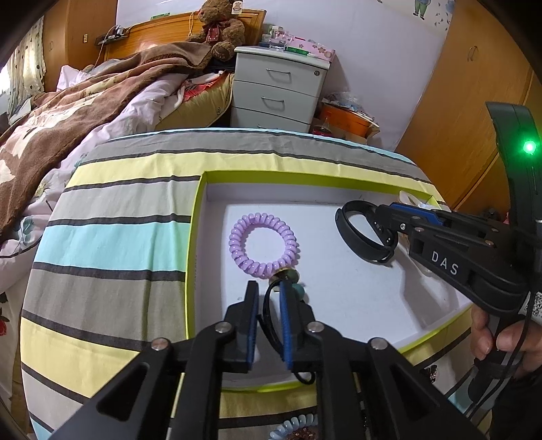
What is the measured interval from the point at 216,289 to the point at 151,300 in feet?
0.16

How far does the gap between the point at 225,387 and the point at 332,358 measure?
0.172 ft

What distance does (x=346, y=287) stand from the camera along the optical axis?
0.495 ft

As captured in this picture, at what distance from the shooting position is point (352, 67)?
2.891 ft

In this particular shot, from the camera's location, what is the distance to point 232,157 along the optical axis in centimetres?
22.5

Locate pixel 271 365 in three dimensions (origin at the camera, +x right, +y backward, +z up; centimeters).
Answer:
(0.2, -10.9, -8.2)

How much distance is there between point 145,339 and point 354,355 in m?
0.12

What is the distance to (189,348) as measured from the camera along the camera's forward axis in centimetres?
7.0

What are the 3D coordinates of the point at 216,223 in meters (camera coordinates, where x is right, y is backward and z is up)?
(-0.041, -0.164, 0.007)

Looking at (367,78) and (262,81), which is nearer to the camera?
(262,81)

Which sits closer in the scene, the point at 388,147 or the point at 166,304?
the point at 166,304

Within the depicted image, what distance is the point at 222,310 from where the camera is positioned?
125 mm

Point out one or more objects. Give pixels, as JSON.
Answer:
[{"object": "teal bead", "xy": [299, 290]}, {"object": "purple spiral hair tie", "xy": [262, 245]}, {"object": "black bracelet band", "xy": [362, 234]}, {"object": "blue spiral hair tie", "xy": [297, 426]}]

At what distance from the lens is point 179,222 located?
16.1 cm

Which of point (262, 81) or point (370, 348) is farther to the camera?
point (262, 81)

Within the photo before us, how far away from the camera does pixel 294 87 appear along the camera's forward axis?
2.371ft

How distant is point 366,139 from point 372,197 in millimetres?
1048

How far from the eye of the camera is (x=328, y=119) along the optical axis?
97.6cm
